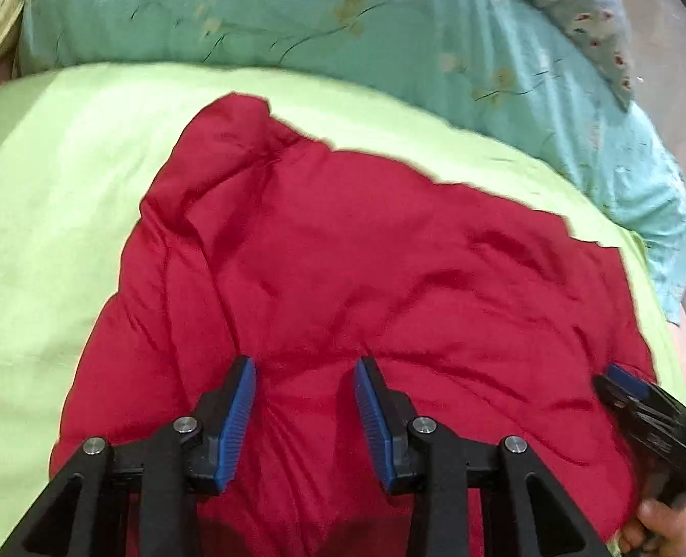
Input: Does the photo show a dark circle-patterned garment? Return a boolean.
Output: false
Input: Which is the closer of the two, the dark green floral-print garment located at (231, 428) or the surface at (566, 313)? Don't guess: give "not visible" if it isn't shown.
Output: not visible
